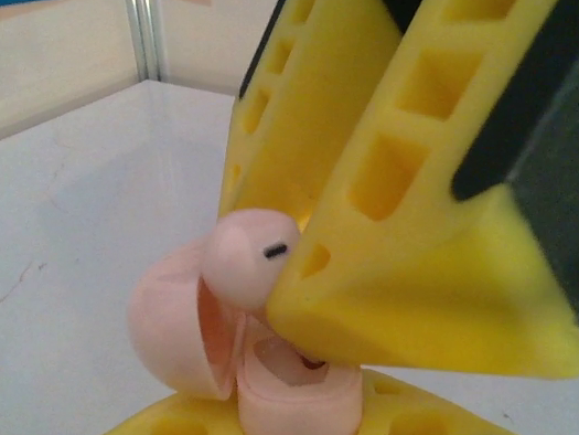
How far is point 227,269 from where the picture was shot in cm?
5.9

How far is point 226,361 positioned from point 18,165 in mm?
493

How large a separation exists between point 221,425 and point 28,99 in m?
0.631

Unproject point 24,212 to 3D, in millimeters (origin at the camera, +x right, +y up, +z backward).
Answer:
(-240, 4, -394)

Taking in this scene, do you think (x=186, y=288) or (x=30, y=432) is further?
(x=30, y=432)

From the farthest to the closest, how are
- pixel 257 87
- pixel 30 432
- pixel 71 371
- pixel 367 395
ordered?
pixel 71 371 > pixel 30 432 > pixel 257 87 > pixel 367 395

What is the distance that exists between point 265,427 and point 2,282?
0.333 meters

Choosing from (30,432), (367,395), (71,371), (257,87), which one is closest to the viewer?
(367,395)

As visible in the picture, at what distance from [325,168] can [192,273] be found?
0.118 feet

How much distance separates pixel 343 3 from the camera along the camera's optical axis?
0.259 ft

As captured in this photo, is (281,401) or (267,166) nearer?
(281,401)

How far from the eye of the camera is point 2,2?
1.700 feet

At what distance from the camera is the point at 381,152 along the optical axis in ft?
0.176

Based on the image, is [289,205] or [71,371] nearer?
[289,205]

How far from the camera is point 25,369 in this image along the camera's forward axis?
0.851 ft

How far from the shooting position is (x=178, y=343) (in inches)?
2.37

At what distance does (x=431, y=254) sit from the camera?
4.2 centimetres

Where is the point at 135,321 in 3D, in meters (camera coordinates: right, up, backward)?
(-0.023, -0.016, -0.065)

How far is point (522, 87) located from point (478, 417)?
2.01 inches

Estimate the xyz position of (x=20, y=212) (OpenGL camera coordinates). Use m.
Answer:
(-0.244, 0.004, -0.394)

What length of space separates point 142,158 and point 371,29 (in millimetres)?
447

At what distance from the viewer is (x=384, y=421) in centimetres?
6.6

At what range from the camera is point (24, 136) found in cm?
52.5
